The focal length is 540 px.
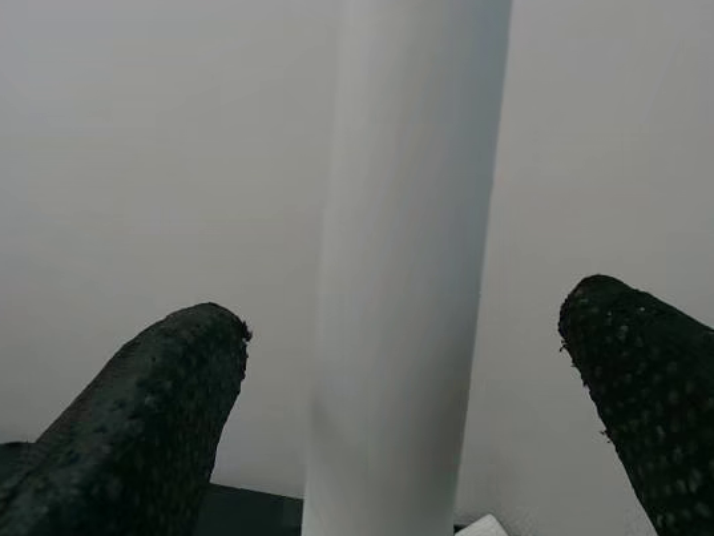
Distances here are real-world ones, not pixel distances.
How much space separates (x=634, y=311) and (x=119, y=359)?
0.076 meters

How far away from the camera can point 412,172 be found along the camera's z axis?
7.9 cm

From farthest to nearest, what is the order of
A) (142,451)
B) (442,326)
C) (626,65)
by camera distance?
(626,65) → (442,326) → (142,451)

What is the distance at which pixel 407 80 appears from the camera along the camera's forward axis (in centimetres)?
7.7

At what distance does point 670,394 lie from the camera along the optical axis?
0.225ft

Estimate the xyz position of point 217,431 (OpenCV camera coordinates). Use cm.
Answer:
(-2.3, 2.7, 9.1)

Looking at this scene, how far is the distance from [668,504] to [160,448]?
0.211ft

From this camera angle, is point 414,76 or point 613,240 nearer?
point 414,76

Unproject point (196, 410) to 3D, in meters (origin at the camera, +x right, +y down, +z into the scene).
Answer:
(-0.023, 0.020, 0.078)

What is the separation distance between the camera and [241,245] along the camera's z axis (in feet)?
1.580

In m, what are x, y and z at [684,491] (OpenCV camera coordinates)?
(0.040, 0.027, 0.065)

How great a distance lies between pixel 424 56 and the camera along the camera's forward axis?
7.6 cm

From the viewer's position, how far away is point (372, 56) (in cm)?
7.8

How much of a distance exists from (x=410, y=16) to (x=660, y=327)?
2.23 inches

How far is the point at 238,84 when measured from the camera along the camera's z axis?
1.438ft

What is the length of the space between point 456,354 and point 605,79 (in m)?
0.399

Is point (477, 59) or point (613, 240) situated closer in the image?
point (477, 59)

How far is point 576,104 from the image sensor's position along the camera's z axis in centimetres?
41.3

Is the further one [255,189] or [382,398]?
[255,189]

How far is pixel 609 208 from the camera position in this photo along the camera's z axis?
1.418 ft

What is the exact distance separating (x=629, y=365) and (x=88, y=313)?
528 millimetres

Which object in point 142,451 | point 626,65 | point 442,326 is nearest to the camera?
point 142,451

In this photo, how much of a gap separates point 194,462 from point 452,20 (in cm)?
7.2
